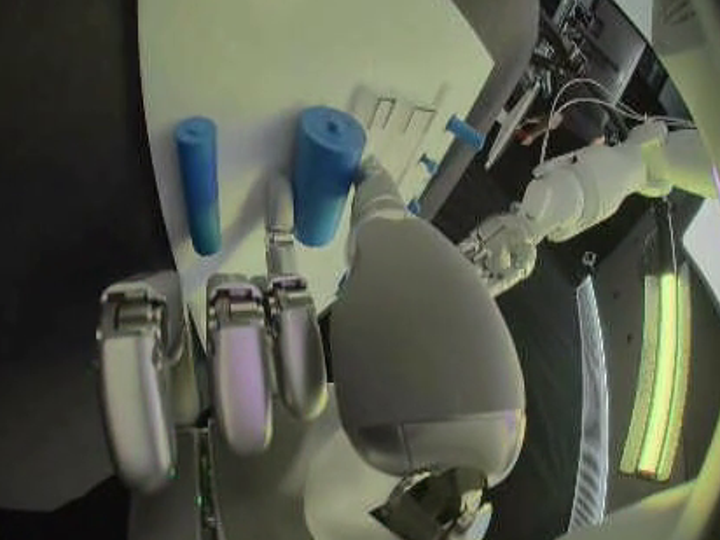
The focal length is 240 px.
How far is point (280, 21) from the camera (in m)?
0.072
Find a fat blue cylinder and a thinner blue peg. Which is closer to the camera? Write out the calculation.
Fat blue cylinder: at (324, 168), depth ≈ 10.8 cm
Thinner blue peg: at (198, 184), depth ≈ 7.4 cm
Compare the depths: 7.4 < 10.8
Closer: thinner blue peg
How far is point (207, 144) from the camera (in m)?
0.067
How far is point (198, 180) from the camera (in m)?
0.073
